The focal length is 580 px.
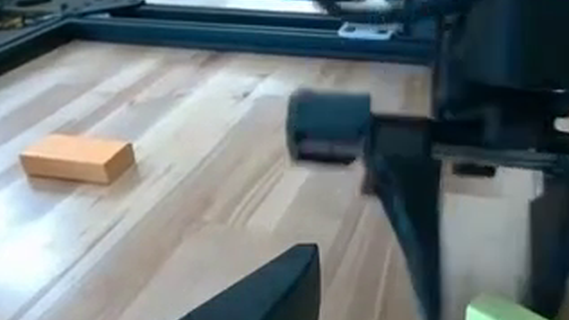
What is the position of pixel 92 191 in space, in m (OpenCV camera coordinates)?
(-0.114, 0.019, 0.383)

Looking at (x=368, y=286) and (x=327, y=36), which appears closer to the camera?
(x=368, y=286)

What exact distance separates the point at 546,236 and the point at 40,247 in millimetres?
261

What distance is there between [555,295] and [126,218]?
23.8 cm

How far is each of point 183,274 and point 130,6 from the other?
1.451 feet

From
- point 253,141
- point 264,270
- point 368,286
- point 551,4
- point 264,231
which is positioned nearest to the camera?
point 264,270

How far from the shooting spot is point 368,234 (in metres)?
0.313

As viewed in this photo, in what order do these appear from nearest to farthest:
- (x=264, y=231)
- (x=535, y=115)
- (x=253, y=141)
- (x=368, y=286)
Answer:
(x=535, y=115) < (x=368, y=286) < (x=264, y=231) < (x=253, y=141)

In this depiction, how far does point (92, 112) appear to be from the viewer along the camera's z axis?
486 millimetres

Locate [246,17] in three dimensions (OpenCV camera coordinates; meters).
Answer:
(-0.036, -0.147, 0.624)

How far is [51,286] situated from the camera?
0.308 meters

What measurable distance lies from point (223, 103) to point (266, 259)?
205 mm

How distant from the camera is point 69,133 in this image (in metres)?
0.457

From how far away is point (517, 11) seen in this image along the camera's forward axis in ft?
0.605

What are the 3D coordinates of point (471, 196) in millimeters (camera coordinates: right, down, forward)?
(110, 22, 332)

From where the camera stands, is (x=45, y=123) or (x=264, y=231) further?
(x=45, y=123)

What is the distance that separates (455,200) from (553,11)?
165 mm

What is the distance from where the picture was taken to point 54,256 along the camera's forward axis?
0.330 m

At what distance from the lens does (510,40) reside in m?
0.186

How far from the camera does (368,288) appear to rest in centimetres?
27.7

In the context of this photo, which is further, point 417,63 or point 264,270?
point 417,63

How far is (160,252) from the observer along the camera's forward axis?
322 mm

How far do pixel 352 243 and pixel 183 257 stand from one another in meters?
0.087
